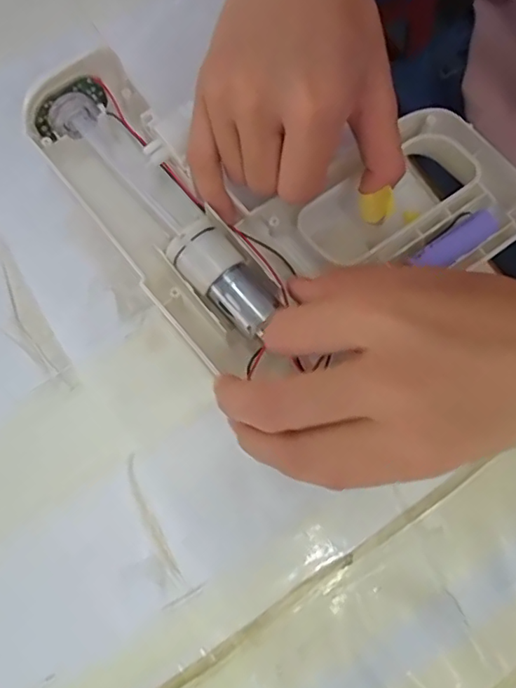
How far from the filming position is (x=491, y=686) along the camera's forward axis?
24.2 cm

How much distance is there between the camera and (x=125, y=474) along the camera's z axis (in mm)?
266

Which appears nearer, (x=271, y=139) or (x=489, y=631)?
(x=271, y=139)

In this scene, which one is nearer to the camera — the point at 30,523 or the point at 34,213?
the point at 30,523

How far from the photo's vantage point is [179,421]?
0.873ft

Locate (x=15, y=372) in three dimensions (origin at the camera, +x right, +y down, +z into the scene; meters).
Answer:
(-0.120, 0.014, 0.278)

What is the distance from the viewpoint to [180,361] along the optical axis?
273mm

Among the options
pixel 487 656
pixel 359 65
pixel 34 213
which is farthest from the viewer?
pixel 34 213

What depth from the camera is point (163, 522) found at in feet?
0.86

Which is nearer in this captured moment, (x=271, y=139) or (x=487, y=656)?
(x=271, y=139)

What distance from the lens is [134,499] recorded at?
26.4cm

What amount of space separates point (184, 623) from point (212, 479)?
0.206 feet

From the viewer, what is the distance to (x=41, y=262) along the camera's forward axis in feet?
0.96

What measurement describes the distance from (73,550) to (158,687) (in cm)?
6.9

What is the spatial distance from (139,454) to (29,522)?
0.06 metres

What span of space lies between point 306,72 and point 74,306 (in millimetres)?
164

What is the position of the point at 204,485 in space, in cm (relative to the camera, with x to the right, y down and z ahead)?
(-2.5, 6.6, 26.3)

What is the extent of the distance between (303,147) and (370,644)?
0.22 metres

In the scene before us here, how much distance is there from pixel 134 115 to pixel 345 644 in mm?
278

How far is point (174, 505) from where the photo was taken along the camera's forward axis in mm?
263

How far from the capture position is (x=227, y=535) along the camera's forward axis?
0.26 metres

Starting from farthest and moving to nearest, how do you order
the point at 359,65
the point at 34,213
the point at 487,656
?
the point at 34,213
the point at 487,656
the point at 359,65

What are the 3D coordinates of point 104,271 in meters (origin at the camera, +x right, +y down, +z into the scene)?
(-0.081, -0.039, 0.290)
